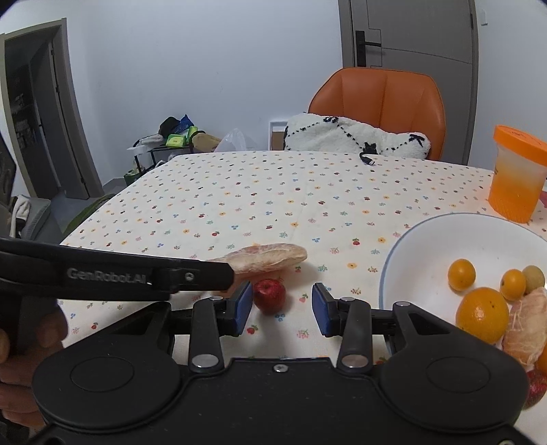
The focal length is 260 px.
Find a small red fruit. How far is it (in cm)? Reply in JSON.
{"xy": [269, 296], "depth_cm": 16.5}
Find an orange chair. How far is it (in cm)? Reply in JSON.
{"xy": [379, 102], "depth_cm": 73.3}
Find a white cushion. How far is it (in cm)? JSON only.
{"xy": [355, 138], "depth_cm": 69.9}
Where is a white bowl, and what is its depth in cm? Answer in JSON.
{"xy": [420, 253], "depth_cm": 16.8}
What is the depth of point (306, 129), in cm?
75.4
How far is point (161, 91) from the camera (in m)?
1.619
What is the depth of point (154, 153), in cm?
178.9
